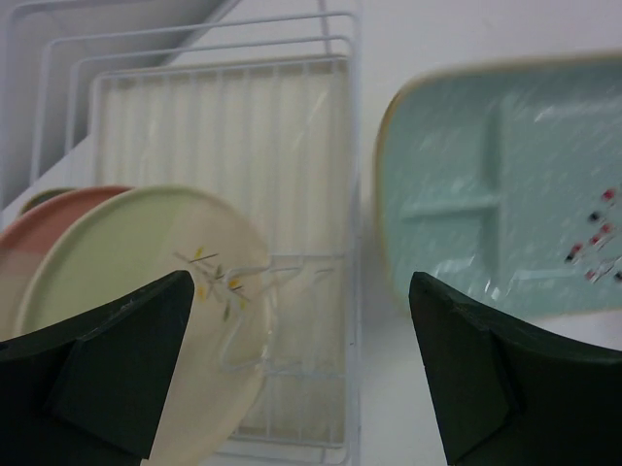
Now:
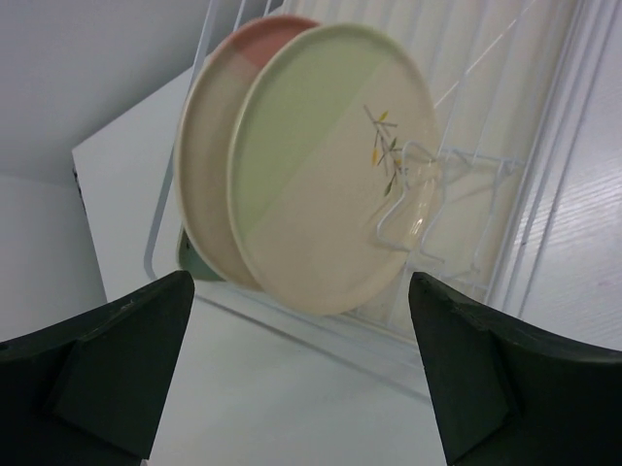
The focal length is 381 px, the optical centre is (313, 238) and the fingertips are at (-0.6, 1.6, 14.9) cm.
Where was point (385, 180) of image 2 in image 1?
[220, 307]
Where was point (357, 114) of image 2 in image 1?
[168, 262]
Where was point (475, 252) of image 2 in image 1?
[326, 345]
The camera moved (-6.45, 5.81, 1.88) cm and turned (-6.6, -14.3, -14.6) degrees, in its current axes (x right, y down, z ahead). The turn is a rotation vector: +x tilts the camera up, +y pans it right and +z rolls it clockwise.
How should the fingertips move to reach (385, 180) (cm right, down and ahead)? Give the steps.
Same point in image 1: (220, 307)
Lens distortion: small
Corrected for the turn = (220, 307) rotated by (6.6, 14.3, 14.6) degrees = (308, 249)
Shift in x = 308 - 385 = -77 px
Pixels from centre = 308 - 313 = -5 px
Depth = (focal length * move right - pixels from centre * move ahead) / shift = (381 * (-6.45) - (-5) * 1.88) / (-77) = (-2457.45 - (-9.4)) / (-77) = -2448.05 / (-77) = 31.8 cm
Right of the camera = (x - centre x) * depth / focal length = (385 - 313) * 31.8 / 381 = 6.0 cm
Down from the camera = (y - centre y) * depth / focal length = (180 - 238) * 31.8 / 381 = -4.8 cm
Offset = (right, down, depth) - fingertips = (6.0, -4.8, 31.8) - (-0.6, 1.6, 14.9) = (6.6, -6.4, 16.9) cm
If I closed now, would that point be between the fingertips? no
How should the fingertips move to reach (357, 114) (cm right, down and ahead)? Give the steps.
Same point in image 1: (168, 262)
Lens distortion: small
Corrected for the turn = (168, 262) rotated by (6.6, 14.3, 14.6) degrees = (272, 195)
Shift in x = 272 - 357 = -85 px
Pixels from centre = 272 - 313 = -41 px
Depth = (focal length * move right - pixels from centre * move ahead) / shift = (381 * (-6.45) - (-41) * 1.88) / (-85) = (-2457.45 - (-77.08)) / (-85) = -2380.37 / (-85) = 28.0 cm
Right of the camera = (x - centre x) * depth / focal length = (357 - 313) * 28.0 / 381 = 3.2 cm
Down from the camera = (y - centre y) * depth / focal length = (114 - 238) * 28.0 / 381 = -9.1 cm
Offset = (right, down, depth) - fingertips = (3.2, -9.1, 28.0) - (-0.6, 1.6, 14.9) = (3.8, -10.7, 13.1) cm
If I closed now, would that point be between the fingertips? no
